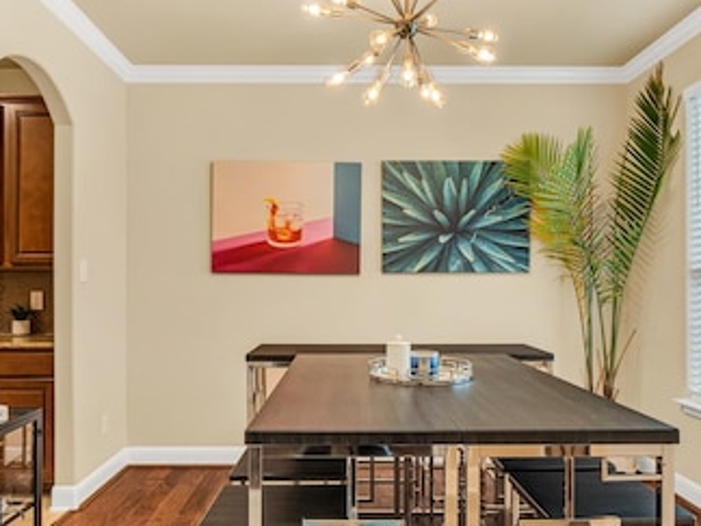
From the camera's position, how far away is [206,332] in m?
4.32

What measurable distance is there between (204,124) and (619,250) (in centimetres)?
274

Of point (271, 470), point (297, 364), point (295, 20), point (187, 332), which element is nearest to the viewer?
point (271, 470)

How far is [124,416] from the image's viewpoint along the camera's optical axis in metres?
4.25

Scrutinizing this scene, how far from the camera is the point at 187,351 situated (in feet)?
14.1

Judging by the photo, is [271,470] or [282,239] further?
[282,239]

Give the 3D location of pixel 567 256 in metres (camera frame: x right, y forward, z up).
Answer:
(1.37, 4.18, 0.03)

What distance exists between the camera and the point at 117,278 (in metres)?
4.19

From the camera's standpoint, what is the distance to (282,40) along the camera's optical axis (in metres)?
3.84

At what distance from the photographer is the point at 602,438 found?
148cm

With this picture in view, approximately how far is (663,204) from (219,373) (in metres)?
2.94

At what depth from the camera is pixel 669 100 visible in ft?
12.6

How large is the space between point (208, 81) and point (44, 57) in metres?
1.31

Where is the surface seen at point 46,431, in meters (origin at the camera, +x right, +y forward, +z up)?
(-1.69, 3.61, -0.94)

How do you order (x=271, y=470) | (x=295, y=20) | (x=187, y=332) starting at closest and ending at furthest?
(x=271, y=470) < (x=295, y=20) < (x=187, y=332)

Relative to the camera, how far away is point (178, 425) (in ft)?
14.1

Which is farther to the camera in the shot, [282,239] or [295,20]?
[282,239]

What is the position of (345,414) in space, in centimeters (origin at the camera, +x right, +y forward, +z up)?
(-1, 161, -38)

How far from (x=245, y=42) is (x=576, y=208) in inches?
88.0

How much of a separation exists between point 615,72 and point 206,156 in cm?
273

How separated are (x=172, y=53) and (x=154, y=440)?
2461mm

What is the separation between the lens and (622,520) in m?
1.59
